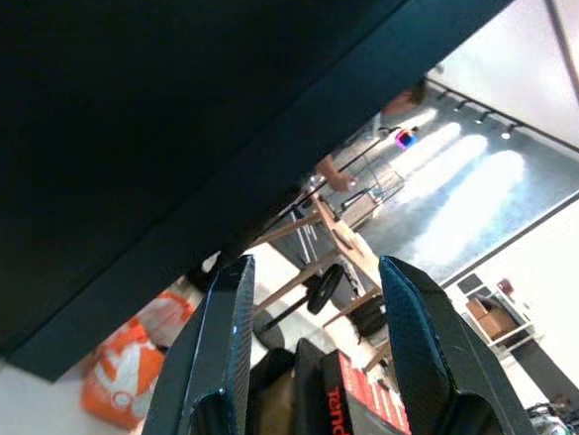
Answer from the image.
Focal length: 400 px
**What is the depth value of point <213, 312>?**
8.5 cm

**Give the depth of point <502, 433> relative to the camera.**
6.4 cm

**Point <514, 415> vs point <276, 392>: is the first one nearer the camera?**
yes

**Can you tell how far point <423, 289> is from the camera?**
9.3 cm

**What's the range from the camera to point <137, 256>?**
88.6 cm

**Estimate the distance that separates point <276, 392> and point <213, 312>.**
96.9 cm

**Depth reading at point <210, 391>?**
6.8 cm

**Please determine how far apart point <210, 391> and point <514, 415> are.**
5.0 cm

